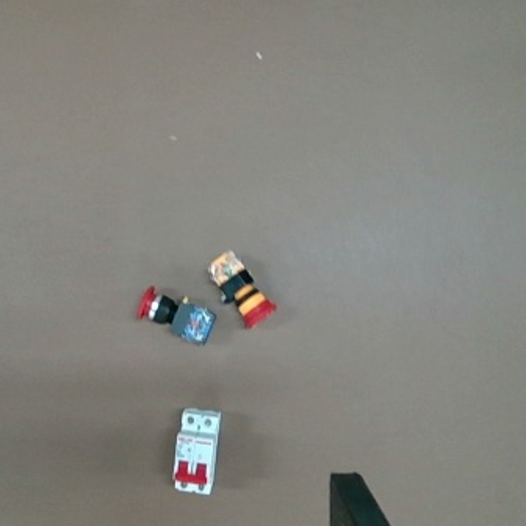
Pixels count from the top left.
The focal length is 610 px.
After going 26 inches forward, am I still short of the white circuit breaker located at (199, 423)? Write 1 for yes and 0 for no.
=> 0
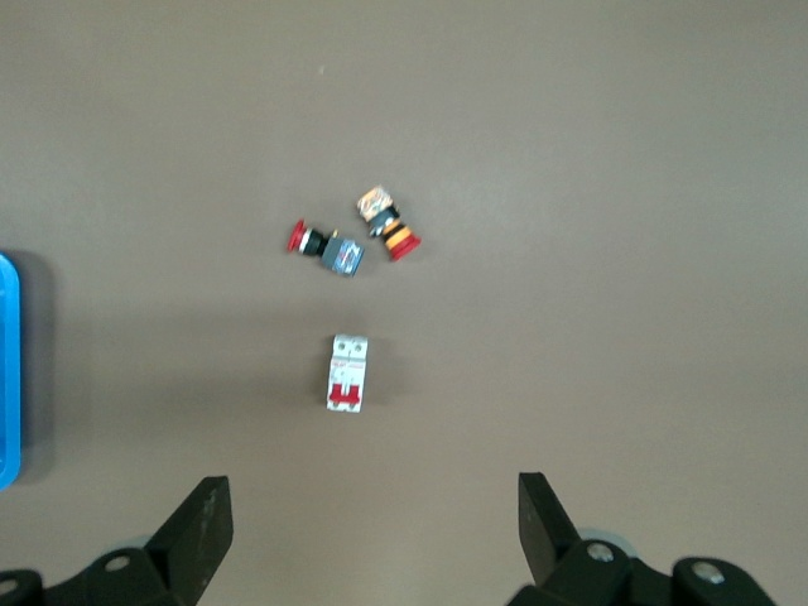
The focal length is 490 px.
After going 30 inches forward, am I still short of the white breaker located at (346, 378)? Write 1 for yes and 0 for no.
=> 0
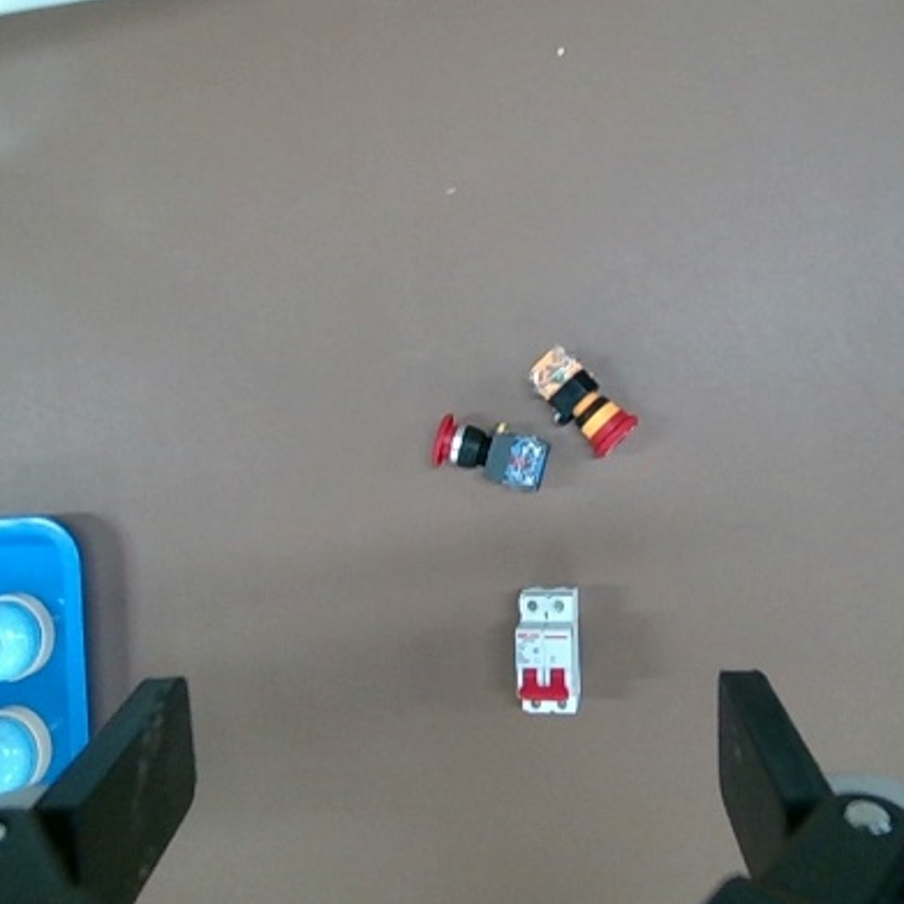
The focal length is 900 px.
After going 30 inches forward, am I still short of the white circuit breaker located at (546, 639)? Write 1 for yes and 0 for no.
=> 0
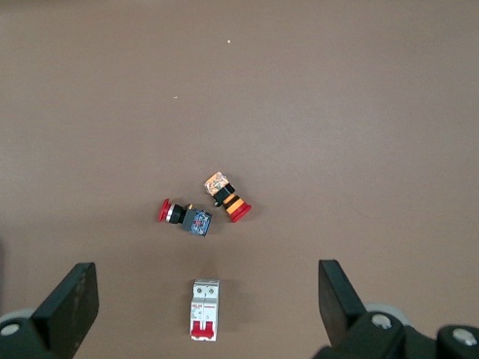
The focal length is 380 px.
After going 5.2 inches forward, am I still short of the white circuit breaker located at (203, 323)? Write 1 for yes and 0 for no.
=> 1
